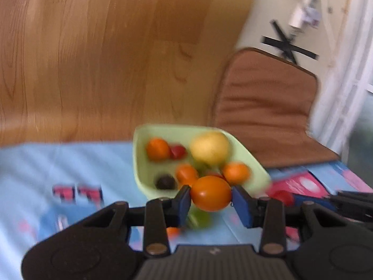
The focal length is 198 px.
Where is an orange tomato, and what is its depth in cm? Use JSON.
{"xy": [210, 194], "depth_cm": 14.2}
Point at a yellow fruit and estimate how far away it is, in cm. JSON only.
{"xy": [210, 147], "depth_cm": 30.5}
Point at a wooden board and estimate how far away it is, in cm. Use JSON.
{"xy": [104, 54], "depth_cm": 28.7}
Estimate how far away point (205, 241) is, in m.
0.209
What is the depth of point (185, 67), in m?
0.377
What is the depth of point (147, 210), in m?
0.087
